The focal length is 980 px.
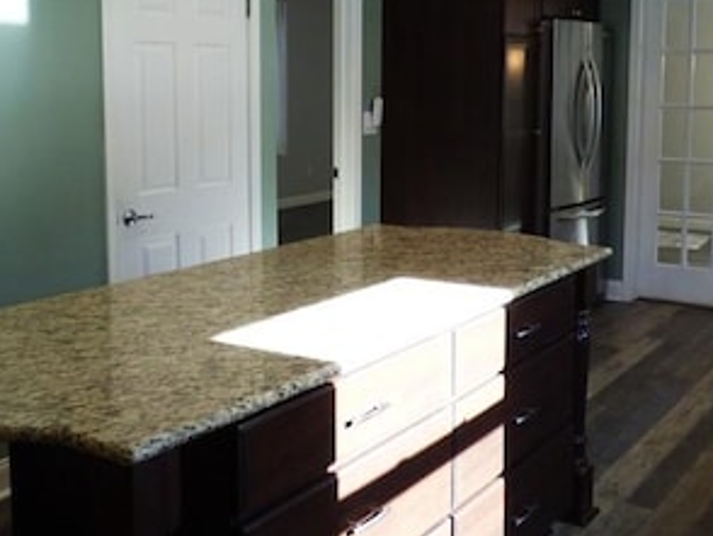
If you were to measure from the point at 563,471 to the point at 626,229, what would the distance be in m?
3.29

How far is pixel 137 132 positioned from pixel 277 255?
3.37 ft

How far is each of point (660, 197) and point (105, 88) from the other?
3711mm

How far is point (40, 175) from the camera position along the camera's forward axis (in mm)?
3374

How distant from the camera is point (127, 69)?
142 inches

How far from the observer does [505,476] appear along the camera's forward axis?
8.83 ft

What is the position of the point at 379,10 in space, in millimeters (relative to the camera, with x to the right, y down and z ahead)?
(129, -1442, 5407)

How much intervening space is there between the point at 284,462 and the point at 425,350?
0.53 metres

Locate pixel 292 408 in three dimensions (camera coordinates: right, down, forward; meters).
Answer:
(-0.12, 0.25, 1.83)

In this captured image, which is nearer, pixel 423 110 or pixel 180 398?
pixel 180 398

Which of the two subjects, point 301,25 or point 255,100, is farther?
point 301,25

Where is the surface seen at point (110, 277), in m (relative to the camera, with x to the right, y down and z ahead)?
(-0.90, 0.03, 3.66)

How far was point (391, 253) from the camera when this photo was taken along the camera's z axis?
301cm

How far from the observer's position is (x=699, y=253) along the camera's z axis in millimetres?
5930

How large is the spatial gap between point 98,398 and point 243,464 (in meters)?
0.27

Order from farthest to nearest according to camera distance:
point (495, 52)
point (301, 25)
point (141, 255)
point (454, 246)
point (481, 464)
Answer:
point (301, 25), point (495, 52), point (141, 255), point (454, 246), point (481, 464)

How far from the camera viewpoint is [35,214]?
3383mm

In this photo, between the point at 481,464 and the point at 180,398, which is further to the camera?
the point at 481,464

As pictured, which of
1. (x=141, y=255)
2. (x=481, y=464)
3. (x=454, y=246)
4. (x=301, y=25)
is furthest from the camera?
(x=301, y=25)

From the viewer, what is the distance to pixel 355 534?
2.06m

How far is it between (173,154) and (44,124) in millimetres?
586

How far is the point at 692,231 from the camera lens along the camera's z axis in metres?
5.93

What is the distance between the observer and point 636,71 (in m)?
5.87
